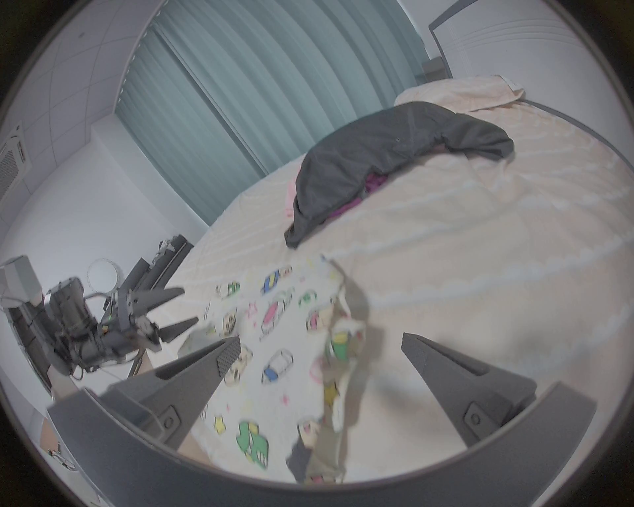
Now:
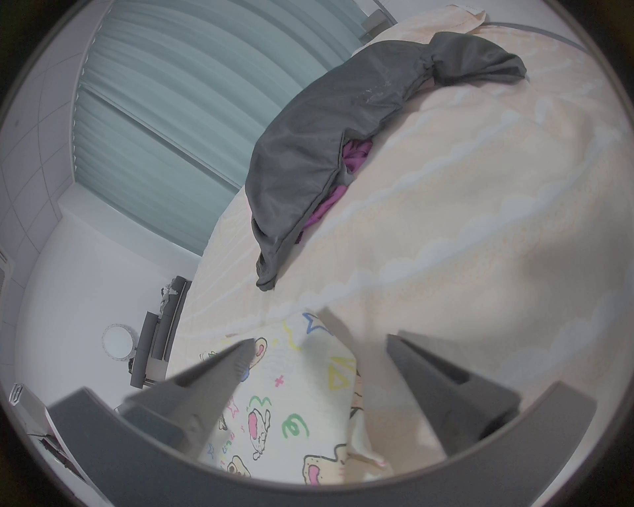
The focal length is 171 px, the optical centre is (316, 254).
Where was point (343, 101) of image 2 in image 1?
[377, 143]
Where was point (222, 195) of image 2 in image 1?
[249, 175]
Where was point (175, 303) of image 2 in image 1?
[169, 258]
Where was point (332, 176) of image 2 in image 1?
[355, 191]
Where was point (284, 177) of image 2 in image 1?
[325, 181]
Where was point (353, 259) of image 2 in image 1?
[354, 238]
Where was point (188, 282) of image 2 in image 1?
[189, 244]
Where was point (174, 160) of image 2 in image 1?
[216, 128]
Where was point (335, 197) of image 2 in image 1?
[353, 204]
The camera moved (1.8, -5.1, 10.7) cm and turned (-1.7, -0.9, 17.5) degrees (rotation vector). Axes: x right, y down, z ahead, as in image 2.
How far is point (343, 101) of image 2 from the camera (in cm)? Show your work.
In image 1: (377, 143)
Lens distortion: too large to triangulate
Estimated depth ≈ 19.2 cm
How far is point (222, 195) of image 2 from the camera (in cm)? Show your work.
In image 1: (249, 175)
Lens distortion: too large to triangulate
Estimated depth ≈ 154.5 cm
